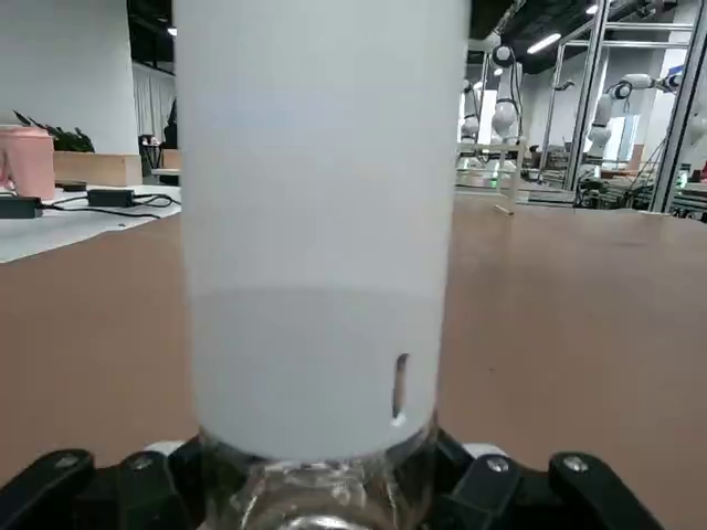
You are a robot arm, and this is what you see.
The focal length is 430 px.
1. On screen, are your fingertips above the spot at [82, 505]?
yes
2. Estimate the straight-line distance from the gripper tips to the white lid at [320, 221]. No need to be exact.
0.10 meters
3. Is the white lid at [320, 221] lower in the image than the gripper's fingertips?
no
